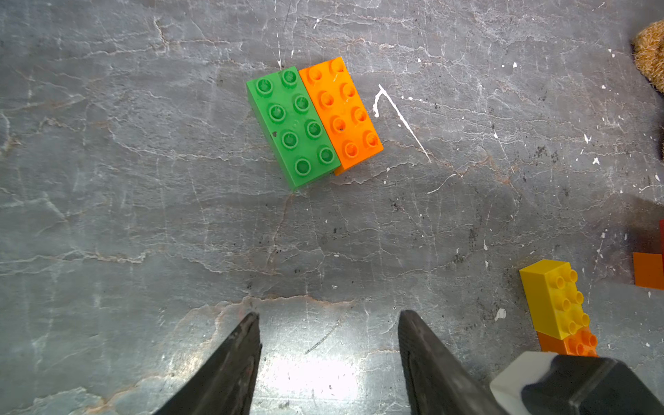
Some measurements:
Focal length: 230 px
Before grasping the orange brick near (577, 344), should you move the gripper right? Answer yes or no. yes
Before grasping the green brick near (282, 105), should you move the gripper right? Answer yes or no. no
Before grasping the yellow lego brick near (554, 297), should you move the gripper right? Answer yes or no. yes
How far ahead of your fingertips is the orange brick near (577, 344), counting only the way the gripper faces? ~1.8 inches
how far do I still have to push forward to be even with the yellow lego brick near (554, 297) ~2.5 inches
Given the gripper's current pointing direction, how far ahead of the fingertips is the green brick near (282, 105)? ~3.2 inches
